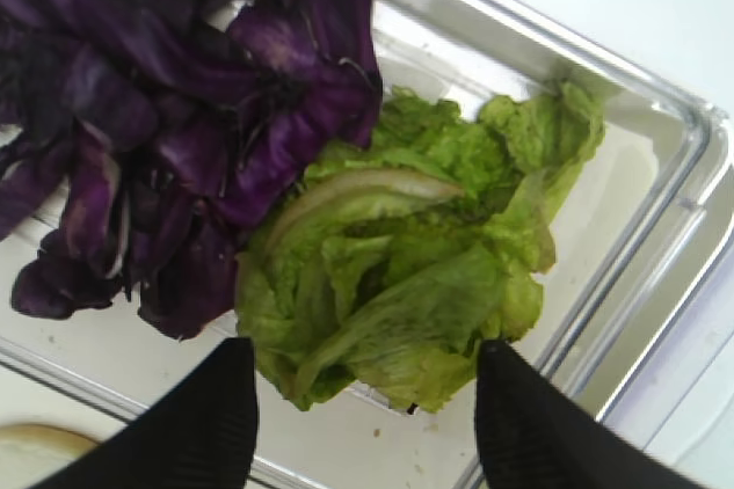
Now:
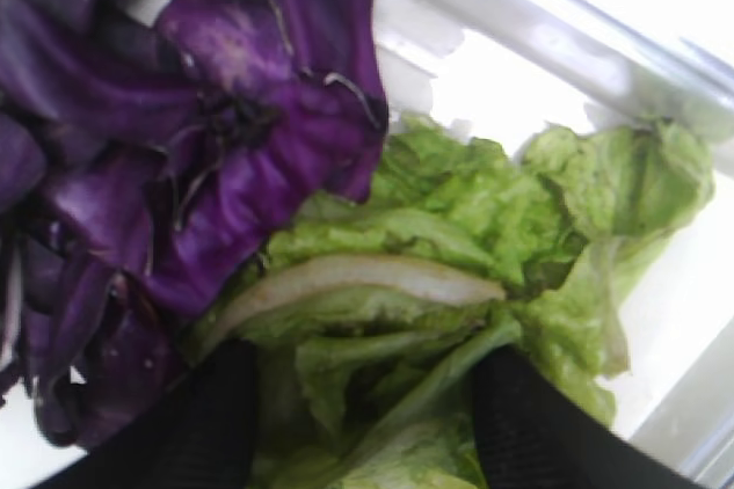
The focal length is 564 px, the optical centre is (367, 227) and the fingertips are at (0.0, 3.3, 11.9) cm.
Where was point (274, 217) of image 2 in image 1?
[305, 157]
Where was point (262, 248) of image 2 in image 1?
[298, 179]
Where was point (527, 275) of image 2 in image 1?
[482, 200]
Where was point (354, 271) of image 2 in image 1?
[363, 178]
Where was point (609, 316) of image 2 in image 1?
[540, 225]
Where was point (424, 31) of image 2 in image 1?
[407, 33]
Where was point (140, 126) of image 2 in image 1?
[221, 93]
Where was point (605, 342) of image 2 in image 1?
[538, 243]
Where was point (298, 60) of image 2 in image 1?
[321, 51]
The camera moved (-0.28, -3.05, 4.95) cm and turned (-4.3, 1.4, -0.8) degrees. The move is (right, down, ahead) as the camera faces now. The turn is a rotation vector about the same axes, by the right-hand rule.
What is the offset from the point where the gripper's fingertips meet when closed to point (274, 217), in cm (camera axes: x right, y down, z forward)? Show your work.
In image 1: (305, 157)
Lens distortion: small
Corrected for the turn = (305, 157) rotated by (4.3, -1.4, 0.8) degrees = (291, 112)
Parallax in y = 112 - 217 = -105 px
Pixels from centre = 112 - 227 = -115 px
Depth = (focal length * move down - pixels from centre * move ahead) / parallax = (564 * (-3.05) - (-115) * 4.95) / (-105) = (-1720.2 - (-569.25)) / (-105) = -1150.95 / (-105) = 11.0 cm
Right of the camera = (x - centre x) * depth / focal length = (274 - 367) * 11.0 / 564 = -1.8 cm
Down from the camera = (y - centre y) * depth / focal length = (217 - 227) * 11.0 / 564 = -0.2 cm
Offset = (right, down, depth) - fingertips = (-1.8, -0.2, 11.0) - (0.0, 3.3, 11.9) = (-1.8, -3.5, -0.9) cm
Would closing now pinch that exact spot? no
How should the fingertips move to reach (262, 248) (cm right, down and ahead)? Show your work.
In image 1: (298, 179)
Lens distortion: small
Corrected for the turn = (298, 179) rotated by (4.3, -1.4, 0.8) degrees = (284, 135)
Parallax in y = 135 - 248 = -113 px
Pixels from centre = 135 - 227 = -92 px
Depth = (focal length * move down - pixels from centre * move ahead) / parallax = (564 * (-3.05) - (-92) * 4.95) / (-113) = (-1720.2 - (-455.4)) / (-113) = -1264.8 / (-113) = 11.2 cm
Right of the camera = (x - centre x) * depth / focal length = (262 - 367) * 11.2 / 564 = -2.1 cm
Down from the camera = (y - centre y) * depth / focal length = (248 - 227) * 11.2 / 564 = 0.4 cm
Offset = (right, down, depth) - fingertips = (-2.1, 0.4, 11.2) - (0.0, 3.3, 11.9) = (-2.1, -2.9, -0.7) cm
Would closing now pinch that exact spot? no
